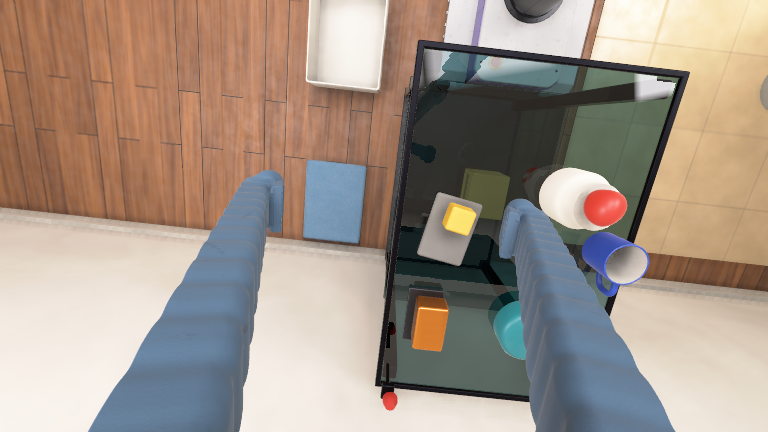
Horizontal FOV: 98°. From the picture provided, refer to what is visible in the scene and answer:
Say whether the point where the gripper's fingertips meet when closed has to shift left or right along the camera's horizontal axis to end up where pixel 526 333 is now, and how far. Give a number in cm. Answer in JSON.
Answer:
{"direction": "right", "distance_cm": 5.2}

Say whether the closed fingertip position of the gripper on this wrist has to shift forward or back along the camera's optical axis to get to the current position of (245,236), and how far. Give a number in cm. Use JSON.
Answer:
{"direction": "back", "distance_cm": 15.0}

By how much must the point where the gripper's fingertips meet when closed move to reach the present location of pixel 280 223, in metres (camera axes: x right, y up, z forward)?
(-0.089, -0.011, -0.037)

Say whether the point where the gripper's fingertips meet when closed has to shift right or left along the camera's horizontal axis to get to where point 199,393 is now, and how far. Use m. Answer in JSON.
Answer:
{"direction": "left", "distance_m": 0.044}

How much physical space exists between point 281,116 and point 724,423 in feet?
5.440

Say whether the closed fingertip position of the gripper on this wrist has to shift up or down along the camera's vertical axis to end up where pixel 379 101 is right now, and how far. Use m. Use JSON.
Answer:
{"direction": "up", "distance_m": 0.470}

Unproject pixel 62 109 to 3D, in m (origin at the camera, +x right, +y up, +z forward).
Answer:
(-1.364, 0.452, 1.434)

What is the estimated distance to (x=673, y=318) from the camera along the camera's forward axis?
1278 mm

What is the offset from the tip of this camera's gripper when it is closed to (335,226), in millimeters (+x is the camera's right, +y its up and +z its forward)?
(-227, -52, 1221)

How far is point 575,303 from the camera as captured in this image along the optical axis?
12.2 centimetres

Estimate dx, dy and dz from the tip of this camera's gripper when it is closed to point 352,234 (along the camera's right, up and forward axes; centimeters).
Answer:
(-15.1, -8.9, 122.9)

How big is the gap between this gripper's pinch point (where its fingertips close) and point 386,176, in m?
1.196

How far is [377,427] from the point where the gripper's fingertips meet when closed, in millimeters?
576

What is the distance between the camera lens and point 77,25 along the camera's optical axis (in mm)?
1346

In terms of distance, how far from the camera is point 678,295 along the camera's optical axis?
1493 mm

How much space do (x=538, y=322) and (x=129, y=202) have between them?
73.58 inches

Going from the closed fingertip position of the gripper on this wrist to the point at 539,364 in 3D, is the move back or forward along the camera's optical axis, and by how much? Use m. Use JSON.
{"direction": "back", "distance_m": 0.195}

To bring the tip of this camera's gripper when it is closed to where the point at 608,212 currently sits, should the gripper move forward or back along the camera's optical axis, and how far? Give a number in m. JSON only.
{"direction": "forward", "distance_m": 0.178}

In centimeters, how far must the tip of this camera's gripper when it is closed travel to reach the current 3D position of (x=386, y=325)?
46.4

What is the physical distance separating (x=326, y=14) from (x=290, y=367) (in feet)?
4.113
